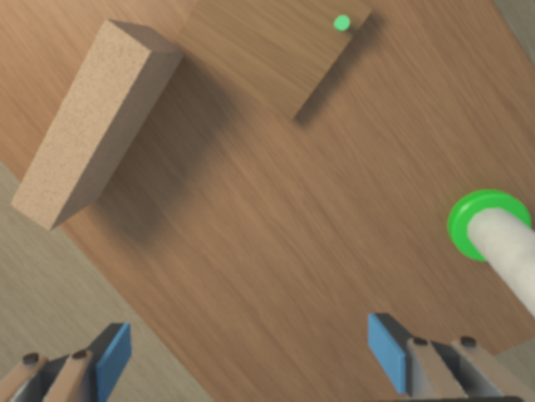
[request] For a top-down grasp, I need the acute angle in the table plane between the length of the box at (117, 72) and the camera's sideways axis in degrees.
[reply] 54 degrees
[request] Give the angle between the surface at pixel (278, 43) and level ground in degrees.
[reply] 0 degrees
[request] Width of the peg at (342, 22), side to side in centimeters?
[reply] 1.5 cm
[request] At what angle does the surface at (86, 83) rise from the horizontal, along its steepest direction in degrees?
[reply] 0 degrees
